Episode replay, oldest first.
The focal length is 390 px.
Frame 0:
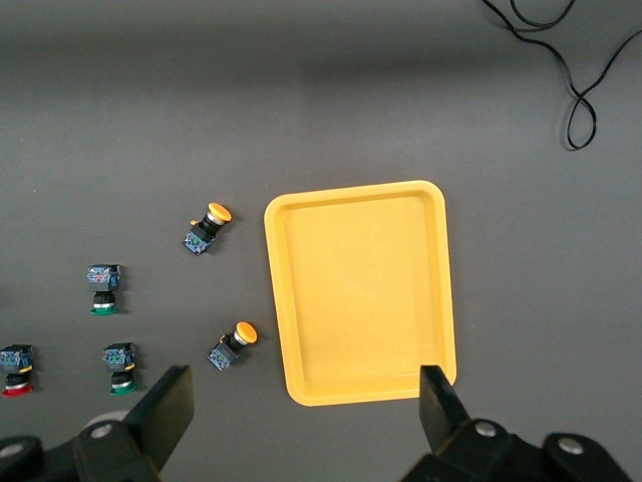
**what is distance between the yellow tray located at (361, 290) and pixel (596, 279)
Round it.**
~36cm

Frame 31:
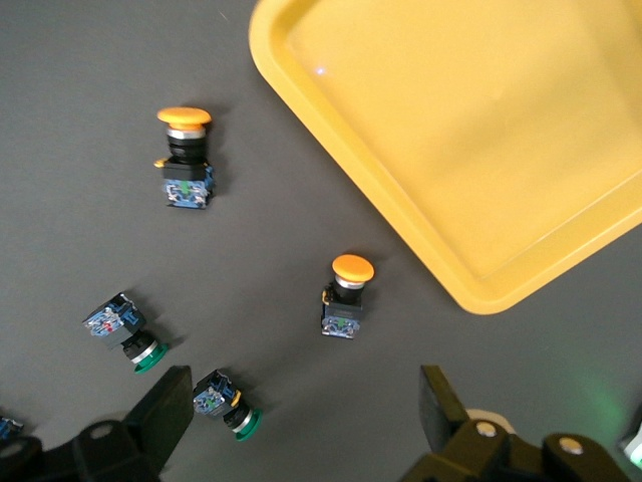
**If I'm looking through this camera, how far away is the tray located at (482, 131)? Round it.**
~33cm

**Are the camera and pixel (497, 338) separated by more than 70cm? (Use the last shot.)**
no

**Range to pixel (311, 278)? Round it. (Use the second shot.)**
~39cm

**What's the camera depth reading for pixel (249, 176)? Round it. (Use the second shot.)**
~35cm

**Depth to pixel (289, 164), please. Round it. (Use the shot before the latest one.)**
~60cm

